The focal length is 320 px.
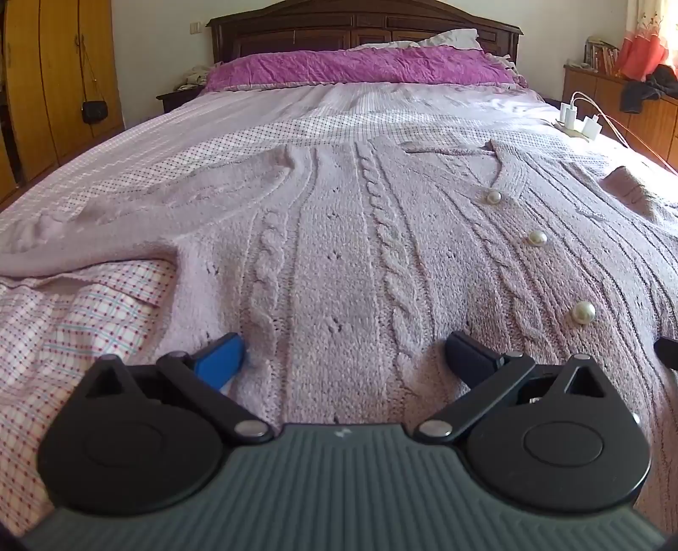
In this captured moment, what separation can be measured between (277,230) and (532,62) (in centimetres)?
257.2

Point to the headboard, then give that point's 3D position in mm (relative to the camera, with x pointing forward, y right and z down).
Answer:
(364, 25), at (1613, 134, -1530)

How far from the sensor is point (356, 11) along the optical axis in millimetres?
1558

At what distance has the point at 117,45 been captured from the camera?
154.7cm

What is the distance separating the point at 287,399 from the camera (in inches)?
4.35

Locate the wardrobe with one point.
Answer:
(55, 71)

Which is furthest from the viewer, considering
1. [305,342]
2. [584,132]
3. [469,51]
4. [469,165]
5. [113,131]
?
[113,131]

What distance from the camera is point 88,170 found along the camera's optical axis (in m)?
0.395

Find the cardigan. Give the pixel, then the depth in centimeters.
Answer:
(339, 254), 18.5 centimeters

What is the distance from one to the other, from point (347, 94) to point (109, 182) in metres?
0.766

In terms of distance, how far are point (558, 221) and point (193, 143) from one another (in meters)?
0.537

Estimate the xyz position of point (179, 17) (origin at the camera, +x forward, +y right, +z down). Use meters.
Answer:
(1.512, -1.184, -1.770)

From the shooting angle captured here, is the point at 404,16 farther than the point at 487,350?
Yes

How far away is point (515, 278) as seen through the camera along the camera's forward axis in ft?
0.536

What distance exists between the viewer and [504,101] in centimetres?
101.5

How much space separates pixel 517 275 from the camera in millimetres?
166

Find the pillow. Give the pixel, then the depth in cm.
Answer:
[360, 65], 129.1 cm

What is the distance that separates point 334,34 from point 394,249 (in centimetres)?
204.7

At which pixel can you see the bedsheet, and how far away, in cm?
(85, 321), 12.3 cm

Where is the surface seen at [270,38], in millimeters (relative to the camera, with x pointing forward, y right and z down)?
(1630, -471, -1451)

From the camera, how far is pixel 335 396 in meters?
0.112
